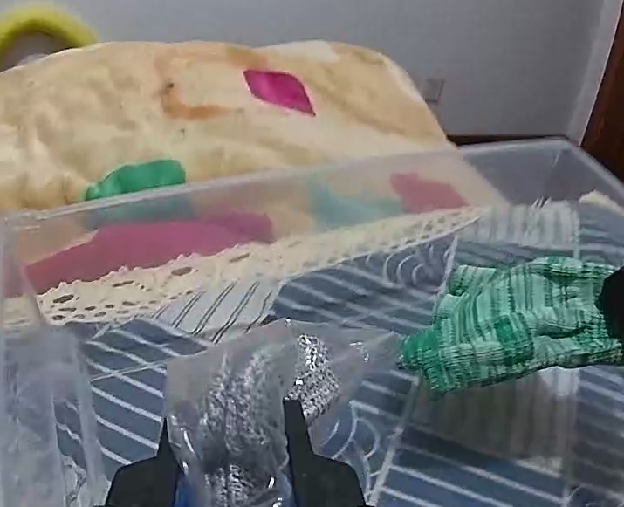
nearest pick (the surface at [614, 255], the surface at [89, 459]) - the surface at [89, 459]
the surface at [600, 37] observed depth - 195.2 centimeters
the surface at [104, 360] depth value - 20.5 centimeters
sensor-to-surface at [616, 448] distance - 19.3 centimeters
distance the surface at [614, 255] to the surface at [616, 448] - 8.8 centimeters
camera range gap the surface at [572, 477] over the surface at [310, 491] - 9.6 centimeters
